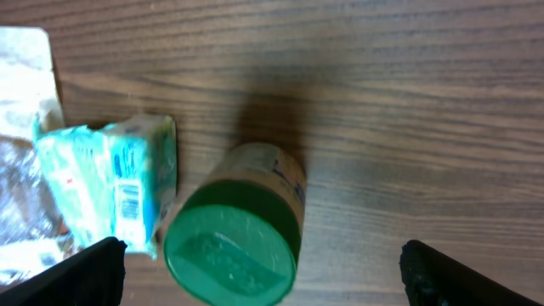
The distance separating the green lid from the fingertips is three centimetres.
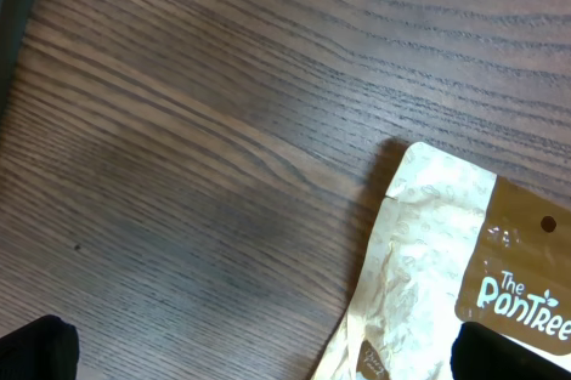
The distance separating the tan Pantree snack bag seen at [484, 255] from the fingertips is thirteen centimetres.
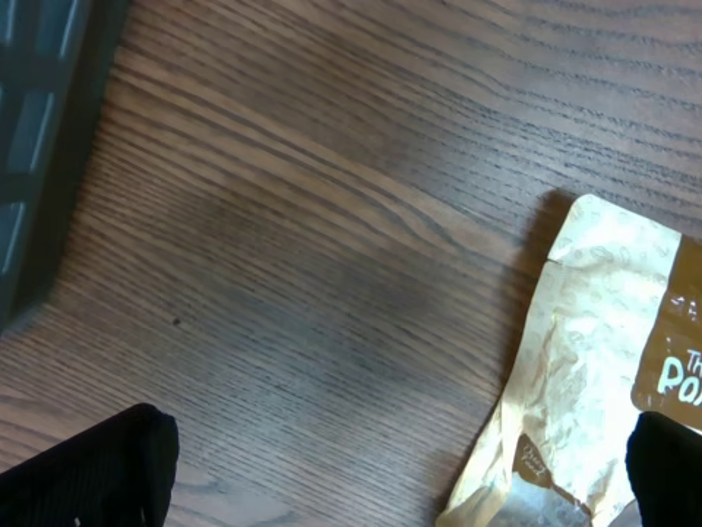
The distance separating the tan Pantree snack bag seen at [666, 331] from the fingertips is thirteen centimetres.
